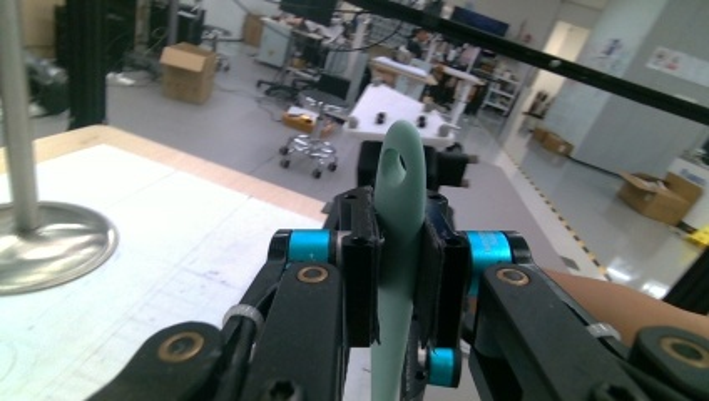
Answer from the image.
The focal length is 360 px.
### What distance is the point at (42, 209) from the camera at in metres?
0.38 metres

### How big is the depth gap between the point at (606, 127) and the green handle @ (398, 243) in metres?
4.05 metres

### The point at (256, 191) — depth in metres?
0.60 metres

### I'd like the distance from the camera to the point at (335, 59). Use metres.
3.43 metres

### Find the distance between the point at (632, 159) and the camera. Use metres.
4.16 metres

### Along the viewing direction, how far away is the point at (412, 266) in metres?
0.09 metres

### Measure the straight-line distance from the green handle @ (398, 243) to the point at (632, 159). Use metres.
5.20 metres

